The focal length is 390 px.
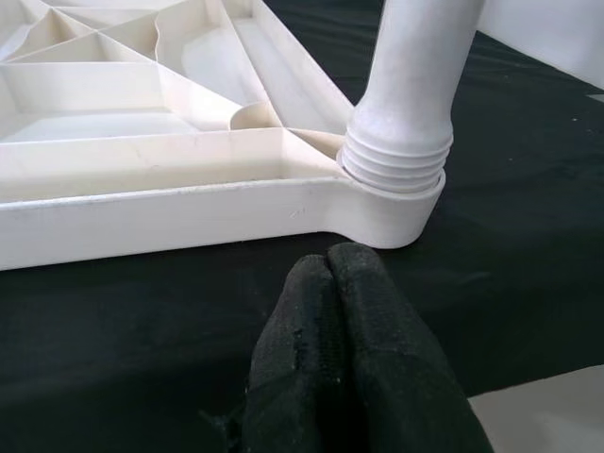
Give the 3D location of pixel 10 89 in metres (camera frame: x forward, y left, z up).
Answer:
(0.242, 0.188, 0.084)

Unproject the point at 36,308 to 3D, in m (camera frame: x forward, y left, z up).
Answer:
(0.151, 0.108, -0.034)

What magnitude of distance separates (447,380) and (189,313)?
0.123 metres

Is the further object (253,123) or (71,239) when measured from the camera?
(253,123)

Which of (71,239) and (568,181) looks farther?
(568,181)

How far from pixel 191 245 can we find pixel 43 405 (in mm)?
81

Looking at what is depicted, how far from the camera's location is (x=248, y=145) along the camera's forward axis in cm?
19.1

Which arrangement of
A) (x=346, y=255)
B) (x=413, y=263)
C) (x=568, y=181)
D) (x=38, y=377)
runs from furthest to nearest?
(x=568, y=181) > (x=413, y=263) > (x=38, y=377) > (x=346, y=255)

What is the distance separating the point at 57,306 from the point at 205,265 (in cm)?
6.0

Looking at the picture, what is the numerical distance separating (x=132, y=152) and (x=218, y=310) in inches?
3.25

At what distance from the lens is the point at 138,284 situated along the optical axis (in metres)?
0.165

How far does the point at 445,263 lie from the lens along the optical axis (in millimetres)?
188

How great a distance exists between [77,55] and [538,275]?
32.1cm

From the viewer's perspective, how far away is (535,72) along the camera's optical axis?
1.505ft

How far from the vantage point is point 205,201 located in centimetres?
16.3

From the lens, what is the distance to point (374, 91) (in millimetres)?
160

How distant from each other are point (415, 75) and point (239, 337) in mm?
123

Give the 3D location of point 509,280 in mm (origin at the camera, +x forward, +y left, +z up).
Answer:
(191, -100, -29)

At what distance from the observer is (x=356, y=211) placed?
183 millimetres

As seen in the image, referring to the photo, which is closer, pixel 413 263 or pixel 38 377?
pixel 38 377

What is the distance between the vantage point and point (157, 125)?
0.255 m

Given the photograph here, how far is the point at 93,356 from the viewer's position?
0.141 m

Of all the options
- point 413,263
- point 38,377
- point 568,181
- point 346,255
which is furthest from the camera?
point 568,181
